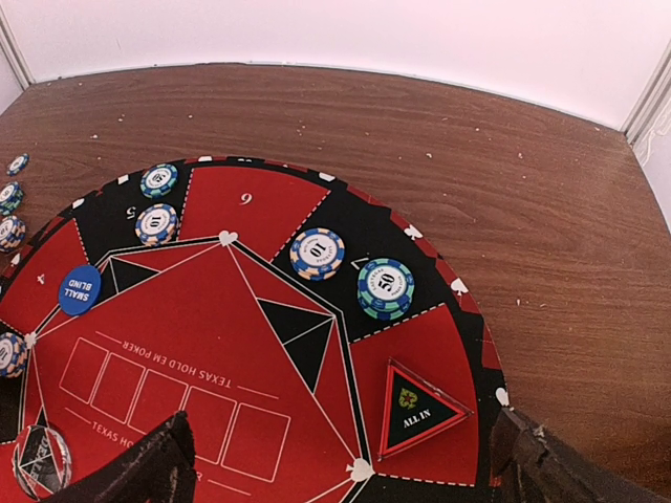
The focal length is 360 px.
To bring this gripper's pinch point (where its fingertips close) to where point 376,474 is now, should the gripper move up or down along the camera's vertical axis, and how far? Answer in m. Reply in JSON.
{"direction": "down", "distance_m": 0.085}

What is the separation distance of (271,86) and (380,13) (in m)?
0.18

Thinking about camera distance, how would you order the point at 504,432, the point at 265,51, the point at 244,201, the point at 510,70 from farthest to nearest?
the point at 265,51, the point at 510,70, the point at 244,201, the point at 504,432

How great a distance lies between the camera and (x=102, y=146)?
14.11 inches

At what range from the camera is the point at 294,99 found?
0.40 metres

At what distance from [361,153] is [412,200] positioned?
7.6 centimetres

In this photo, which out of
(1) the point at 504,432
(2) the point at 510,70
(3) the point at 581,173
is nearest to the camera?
(1) the point at 504,432

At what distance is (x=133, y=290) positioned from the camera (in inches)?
10.01

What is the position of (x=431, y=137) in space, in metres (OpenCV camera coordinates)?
(0.099, -0.121, 0.367)

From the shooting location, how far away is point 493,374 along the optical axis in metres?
0.23

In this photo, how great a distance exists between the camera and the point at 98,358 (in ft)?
0.72

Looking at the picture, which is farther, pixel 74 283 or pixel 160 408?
pixel 74 283

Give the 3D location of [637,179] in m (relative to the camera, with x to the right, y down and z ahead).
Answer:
(0.402, -0.093, 0.358)

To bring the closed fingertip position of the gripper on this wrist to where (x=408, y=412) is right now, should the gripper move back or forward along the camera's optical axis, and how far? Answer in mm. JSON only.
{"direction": "forward", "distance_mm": 117}

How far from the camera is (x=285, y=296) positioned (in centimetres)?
25.8

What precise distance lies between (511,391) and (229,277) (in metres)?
0.23

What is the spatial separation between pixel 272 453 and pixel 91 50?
704 mm

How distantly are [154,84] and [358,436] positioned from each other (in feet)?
1.68

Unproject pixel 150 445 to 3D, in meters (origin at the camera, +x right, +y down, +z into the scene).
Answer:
(-0.047, 0.048, 0.069)

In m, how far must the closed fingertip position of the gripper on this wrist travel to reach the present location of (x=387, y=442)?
0.13

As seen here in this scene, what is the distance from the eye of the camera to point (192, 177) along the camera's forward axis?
32.3 cm

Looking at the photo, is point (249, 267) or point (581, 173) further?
point (581, 173)

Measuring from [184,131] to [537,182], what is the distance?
0.40m

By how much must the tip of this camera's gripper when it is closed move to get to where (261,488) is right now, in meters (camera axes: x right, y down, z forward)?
(-0.051, 0.095, 0.091)

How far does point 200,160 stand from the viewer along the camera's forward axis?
1.102 feet

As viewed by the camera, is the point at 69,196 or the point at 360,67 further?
the point at 360,67

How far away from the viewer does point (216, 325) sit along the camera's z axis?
24.3 cm
